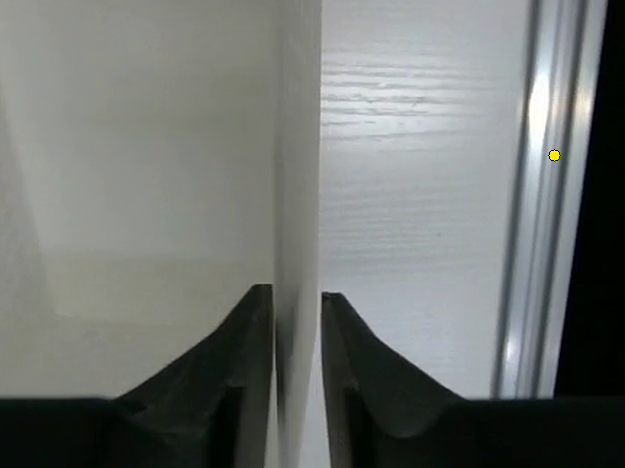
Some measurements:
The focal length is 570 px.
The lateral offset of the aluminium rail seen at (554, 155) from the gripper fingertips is 12.2 cm to the right.
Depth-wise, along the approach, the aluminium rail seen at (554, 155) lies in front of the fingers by 11.6 cm.
